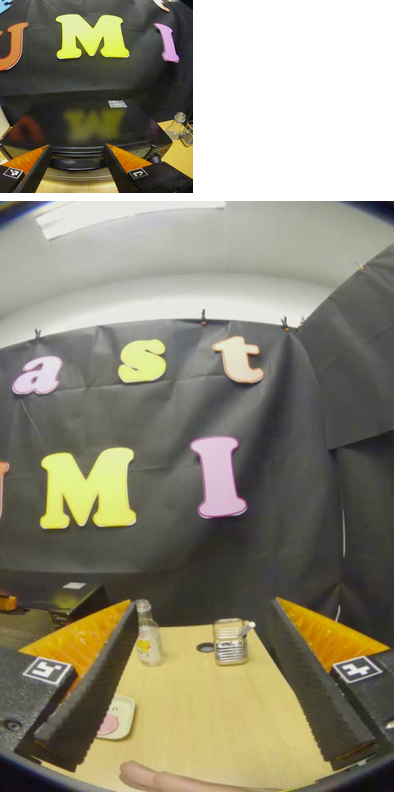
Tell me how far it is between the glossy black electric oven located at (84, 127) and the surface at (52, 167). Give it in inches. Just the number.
3.8
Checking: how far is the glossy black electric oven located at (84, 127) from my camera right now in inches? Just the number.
7.3
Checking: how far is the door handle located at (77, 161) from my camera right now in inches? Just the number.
4.9
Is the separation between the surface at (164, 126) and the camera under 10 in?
nope
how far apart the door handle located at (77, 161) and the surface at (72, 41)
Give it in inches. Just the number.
18.8
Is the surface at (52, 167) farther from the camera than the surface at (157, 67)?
nope
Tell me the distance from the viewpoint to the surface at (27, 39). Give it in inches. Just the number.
14.5
